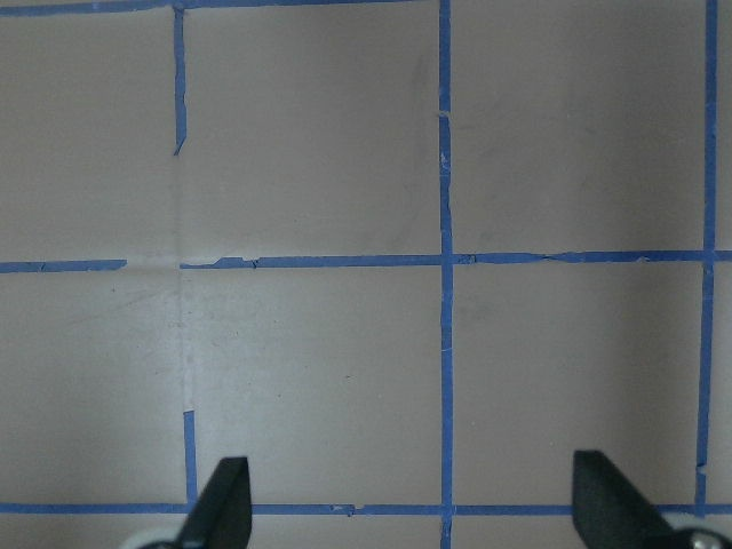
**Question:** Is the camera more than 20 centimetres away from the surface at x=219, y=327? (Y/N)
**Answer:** Y

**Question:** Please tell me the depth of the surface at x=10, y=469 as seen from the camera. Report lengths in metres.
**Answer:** 0.523 metres

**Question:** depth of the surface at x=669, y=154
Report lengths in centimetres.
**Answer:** 48.0 centimetres

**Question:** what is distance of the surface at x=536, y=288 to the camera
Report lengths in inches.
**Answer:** 19.4 inches

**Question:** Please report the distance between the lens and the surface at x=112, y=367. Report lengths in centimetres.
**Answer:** 51.3 centimetres

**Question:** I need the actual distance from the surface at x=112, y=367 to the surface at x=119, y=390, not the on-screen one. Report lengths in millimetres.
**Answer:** 23 millimetres

